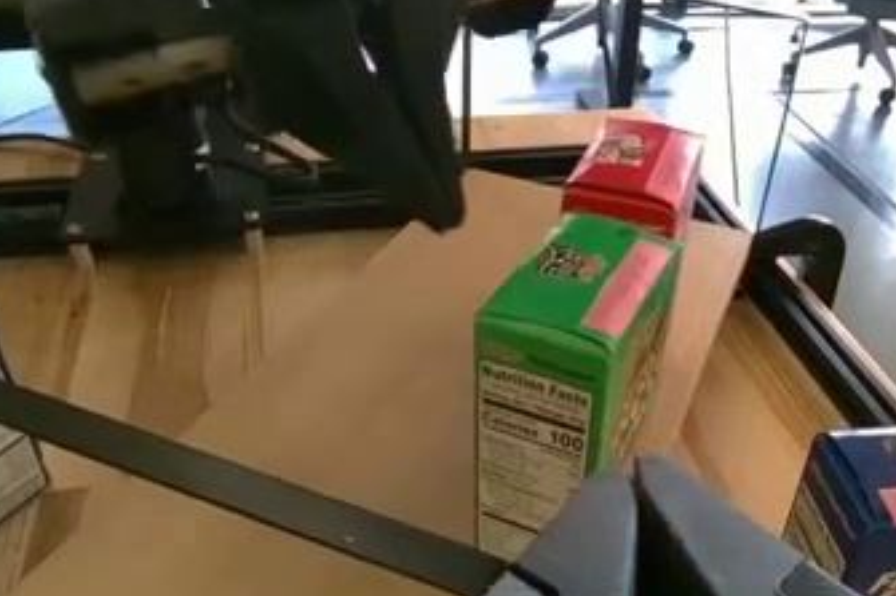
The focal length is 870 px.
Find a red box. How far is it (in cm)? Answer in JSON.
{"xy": [635, 175], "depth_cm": 32.5}
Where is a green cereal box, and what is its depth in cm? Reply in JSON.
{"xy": [571, 330], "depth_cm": 22.5}
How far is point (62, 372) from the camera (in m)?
0.47
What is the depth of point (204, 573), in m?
0.32
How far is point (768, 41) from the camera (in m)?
3.50
